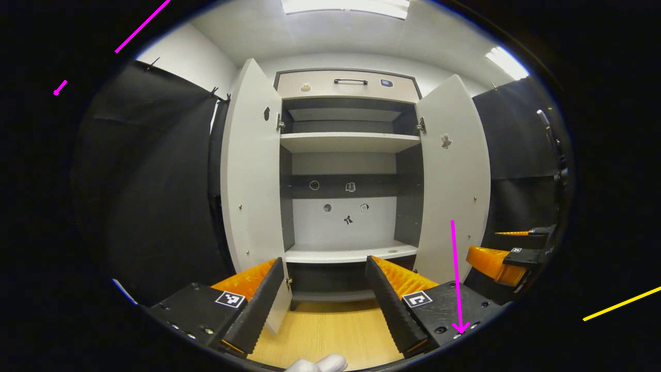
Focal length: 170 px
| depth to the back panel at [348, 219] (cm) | 73 |
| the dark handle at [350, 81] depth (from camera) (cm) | 43 |
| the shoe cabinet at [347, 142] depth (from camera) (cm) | 51 |
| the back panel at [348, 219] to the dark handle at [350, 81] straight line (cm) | 63 |
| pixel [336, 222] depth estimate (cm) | 73 |
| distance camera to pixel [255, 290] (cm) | 9 |
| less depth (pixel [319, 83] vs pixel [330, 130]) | pixel [319, 83] |
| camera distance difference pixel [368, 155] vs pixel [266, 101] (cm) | 38 |
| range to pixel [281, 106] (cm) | 44 |
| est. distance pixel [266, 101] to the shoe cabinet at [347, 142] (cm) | 29 |
